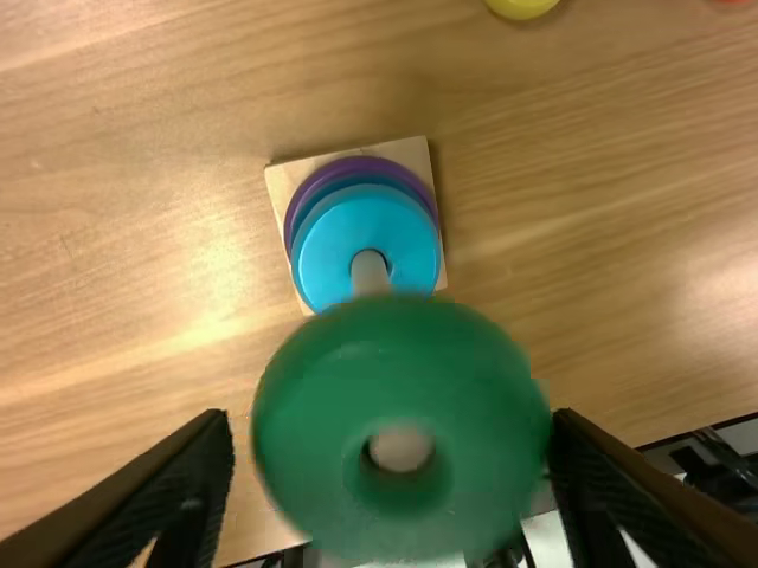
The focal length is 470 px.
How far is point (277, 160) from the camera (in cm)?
24.7
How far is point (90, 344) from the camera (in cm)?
27.2
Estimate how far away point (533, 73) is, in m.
0.245
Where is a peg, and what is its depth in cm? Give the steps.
Position in the image: (368, 271)
Opposite edges: (351, 274), (386, 268)
Apparent span = √((386 − 351)² + (274 − 268)²) = 36 px
Real span ≈ 1.3 cm
Distance = focal length × real span / apparent span = 470 × 1.3 / 36 = 17.0 cm
